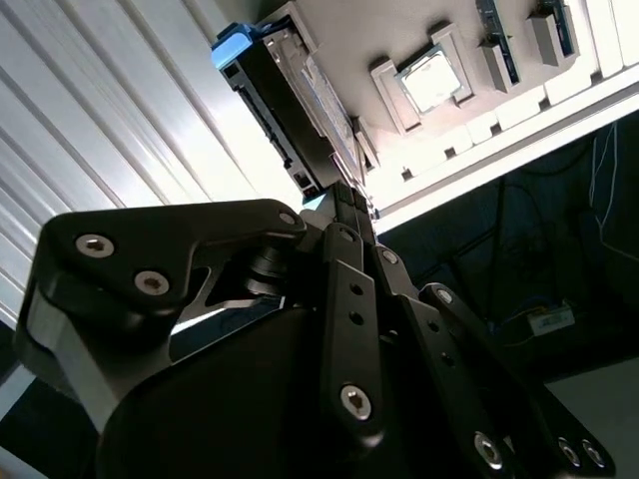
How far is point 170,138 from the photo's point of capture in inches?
12.99

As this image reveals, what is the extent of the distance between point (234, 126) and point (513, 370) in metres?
0.285

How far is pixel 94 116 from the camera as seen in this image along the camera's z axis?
322 millimetres

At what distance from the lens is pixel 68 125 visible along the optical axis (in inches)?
12.82

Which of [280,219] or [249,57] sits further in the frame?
[249,57]

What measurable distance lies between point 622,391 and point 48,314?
199.3 centimetres

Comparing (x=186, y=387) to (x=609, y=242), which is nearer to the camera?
(x=186, y=387)

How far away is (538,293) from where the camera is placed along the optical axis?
1.409m

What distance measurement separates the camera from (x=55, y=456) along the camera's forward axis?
5.209 ft

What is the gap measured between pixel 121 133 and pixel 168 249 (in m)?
0.296

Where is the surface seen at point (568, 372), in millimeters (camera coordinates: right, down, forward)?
(1034, 559, 1615)

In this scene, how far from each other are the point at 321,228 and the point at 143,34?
253 mm

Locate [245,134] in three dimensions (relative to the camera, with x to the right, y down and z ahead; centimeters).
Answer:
(-6.1, -8.6, 32.8)

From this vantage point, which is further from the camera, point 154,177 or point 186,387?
point 154,177

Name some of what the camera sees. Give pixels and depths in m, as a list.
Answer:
- disk (275,111): 0.167 m
- pale grey fixture plate (467,117): 0.309 m
- blue rail (237,48): 0.146 m
- slatted metal table (101,120): 0.323 m
- processor chip (431,82): 0.286 m

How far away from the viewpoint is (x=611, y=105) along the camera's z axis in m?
0.309

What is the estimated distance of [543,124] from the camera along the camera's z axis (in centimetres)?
31.9

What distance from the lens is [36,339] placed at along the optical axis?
79 mm
